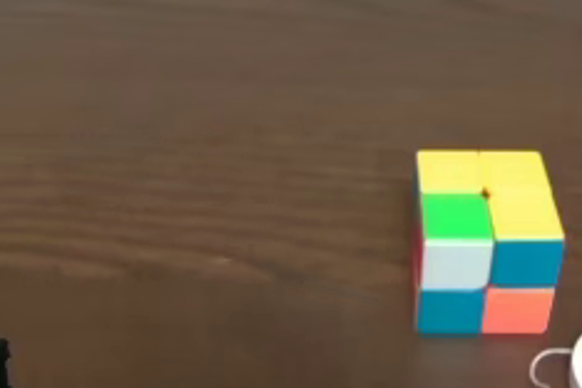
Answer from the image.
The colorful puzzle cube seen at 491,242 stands 51 mm high.
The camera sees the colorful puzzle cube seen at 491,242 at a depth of 279 mm.
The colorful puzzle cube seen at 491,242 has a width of 50 mm.
